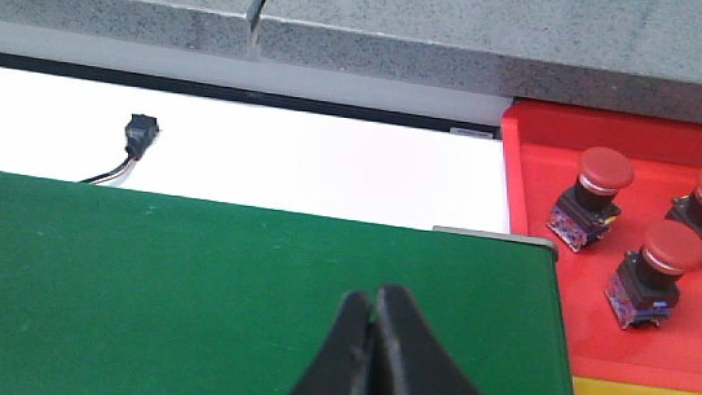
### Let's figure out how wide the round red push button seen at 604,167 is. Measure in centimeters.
about 3.4 cm

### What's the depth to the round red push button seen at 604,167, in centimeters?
about 43.8 cm

